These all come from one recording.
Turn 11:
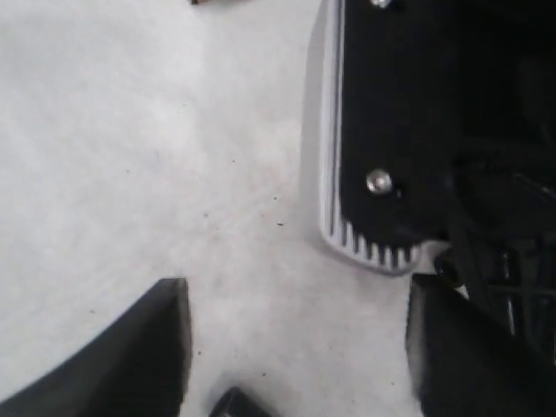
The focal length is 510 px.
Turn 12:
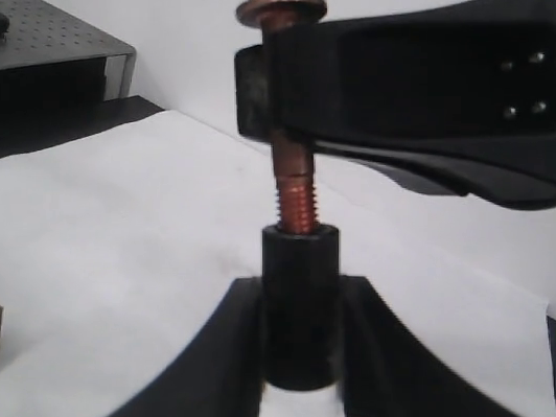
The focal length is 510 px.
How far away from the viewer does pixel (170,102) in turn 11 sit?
Close to 23.7 cm.

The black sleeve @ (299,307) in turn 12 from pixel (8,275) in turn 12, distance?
Somewhere around 38.6 cm.

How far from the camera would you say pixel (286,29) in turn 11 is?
Pixel (286,29) in turn 11 sits about 26.5 cm away.

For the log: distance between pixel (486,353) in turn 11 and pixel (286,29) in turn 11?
Straight line: 21.8 cm.

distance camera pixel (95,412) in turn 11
7.1 cm or so.

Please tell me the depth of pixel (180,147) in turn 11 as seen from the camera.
23.4 cm or so.

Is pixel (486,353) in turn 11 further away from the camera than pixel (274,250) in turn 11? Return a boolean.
False

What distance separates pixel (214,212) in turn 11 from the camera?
Close to 23.3 cm.

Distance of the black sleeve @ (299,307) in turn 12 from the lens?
That's 10.7 cm.

